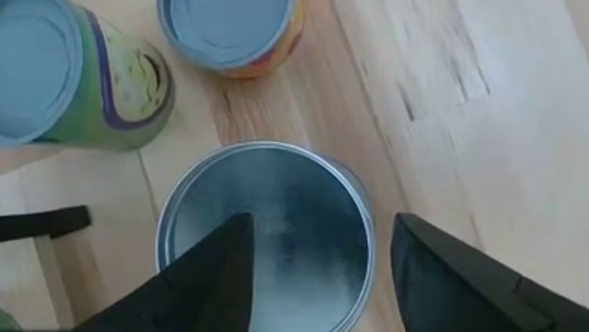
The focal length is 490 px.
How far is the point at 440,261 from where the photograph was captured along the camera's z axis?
0.081 m

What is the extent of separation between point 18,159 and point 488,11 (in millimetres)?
261

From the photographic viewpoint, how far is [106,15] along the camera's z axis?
0.863 ft

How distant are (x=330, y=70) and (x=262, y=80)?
0.035 metres

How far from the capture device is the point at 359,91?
23.9cm

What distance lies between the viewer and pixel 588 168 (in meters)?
0.221

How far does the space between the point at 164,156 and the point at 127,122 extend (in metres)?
0.040

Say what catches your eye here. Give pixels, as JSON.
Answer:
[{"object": "silver-topped can", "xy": [286, 273]}]

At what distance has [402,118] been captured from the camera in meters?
0.236

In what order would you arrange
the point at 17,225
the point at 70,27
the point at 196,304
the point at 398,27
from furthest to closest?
the point at 398,27 → the point at 17,225 → the point at 70,27 → the point at 196,304

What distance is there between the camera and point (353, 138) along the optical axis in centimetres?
24.0

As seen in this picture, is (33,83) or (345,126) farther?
(345,126)

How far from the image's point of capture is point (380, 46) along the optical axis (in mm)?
238

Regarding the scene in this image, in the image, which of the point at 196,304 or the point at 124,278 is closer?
the point at 196,304

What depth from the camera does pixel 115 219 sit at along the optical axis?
0.859 feet

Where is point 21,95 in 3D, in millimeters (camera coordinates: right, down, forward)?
(-108, -28, 187)

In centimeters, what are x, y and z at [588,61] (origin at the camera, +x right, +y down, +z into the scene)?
(13.3, -4.8, 22.1)

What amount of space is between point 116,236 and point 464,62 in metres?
0.199
